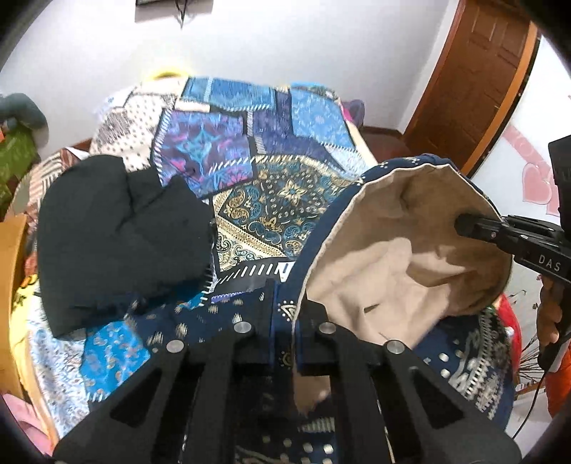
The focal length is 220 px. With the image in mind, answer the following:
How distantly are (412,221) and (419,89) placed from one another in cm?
220.5

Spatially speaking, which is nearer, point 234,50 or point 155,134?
point 155,134

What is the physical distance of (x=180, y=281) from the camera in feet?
0.745

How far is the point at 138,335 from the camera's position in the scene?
0.152 m

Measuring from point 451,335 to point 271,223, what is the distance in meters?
0.260

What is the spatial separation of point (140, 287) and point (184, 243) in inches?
2.98

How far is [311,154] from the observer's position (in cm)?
44.4

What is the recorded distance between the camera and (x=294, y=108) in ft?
1.680

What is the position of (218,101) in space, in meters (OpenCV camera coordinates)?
(-0.162, -0.313, 0.443)

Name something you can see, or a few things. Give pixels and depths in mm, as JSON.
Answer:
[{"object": "bed", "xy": [286, 200], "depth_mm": 305}, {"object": "black garment", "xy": [118, 236], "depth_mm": 231}]

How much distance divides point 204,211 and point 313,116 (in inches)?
16.58

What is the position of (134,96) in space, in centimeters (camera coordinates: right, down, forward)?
(-36.3, -32.5, 35.8)

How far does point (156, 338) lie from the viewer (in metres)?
0.152

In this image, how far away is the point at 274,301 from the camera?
0.094 m

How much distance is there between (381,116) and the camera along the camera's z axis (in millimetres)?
1658

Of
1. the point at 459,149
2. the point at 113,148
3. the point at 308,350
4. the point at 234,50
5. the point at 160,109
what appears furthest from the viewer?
the point at 459,149

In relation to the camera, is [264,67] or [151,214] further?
[264,67]

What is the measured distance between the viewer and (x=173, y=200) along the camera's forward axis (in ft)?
0.988
